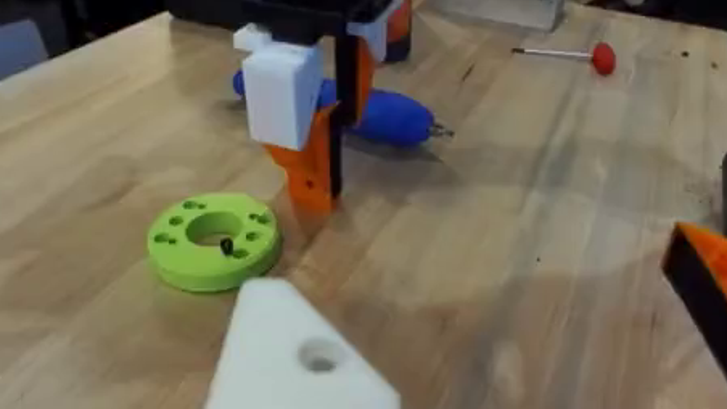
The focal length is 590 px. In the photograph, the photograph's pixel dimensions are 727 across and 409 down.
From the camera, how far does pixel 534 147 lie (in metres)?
0.552

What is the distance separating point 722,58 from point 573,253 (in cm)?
50.3

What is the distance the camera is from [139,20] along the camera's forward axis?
2.427 meters

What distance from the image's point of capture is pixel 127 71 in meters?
0.655

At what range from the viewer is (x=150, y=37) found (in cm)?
73.1

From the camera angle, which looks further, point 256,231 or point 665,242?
point 665,242

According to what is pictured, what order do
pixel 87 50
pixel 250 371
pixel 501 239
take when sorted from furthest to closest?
pixel 87 50 → pixel 501 239 → pixel 250 371

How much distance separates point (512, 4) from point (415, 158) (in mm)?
387

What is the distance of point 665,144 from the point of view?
565 mm

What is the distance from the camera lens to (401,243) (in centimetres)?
43.4

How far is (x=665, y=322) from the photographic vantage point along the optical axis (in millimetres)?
375

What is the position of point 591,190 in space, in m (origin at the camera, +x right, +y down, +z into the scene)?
(0.197, -0.012, 0.497)

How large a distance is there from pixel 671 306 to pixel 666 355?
0.046 meters

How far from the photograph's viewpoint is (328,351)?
13.7 centimetres

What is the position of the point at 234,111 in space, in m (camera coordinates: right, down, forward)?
(-0.127, -0.091, 0.589)

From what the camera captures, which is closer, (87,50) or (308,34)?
(308,34)

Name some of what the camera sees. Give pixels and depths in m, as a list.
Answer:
- holder (192,260): 0.386 m

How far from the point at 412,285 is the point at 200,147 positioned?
24.9 cm
